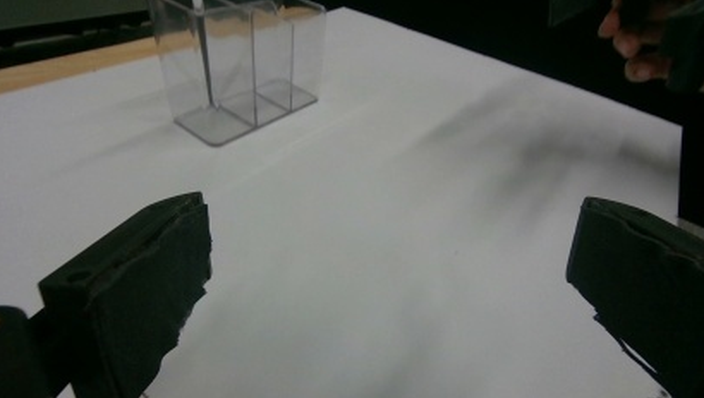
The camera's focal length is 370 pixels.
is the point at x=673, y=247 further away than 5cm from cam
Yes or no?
yes

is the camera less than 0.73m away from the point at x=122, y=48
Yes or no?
yes

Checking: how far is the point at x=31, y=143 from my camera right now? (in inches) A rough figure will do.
11in

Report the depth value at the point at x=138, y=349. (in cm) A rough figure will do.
6cm

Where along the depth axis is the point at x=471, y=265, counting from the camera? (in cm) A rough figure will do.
24cm

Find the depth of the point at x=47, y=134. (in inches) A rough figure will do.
11in

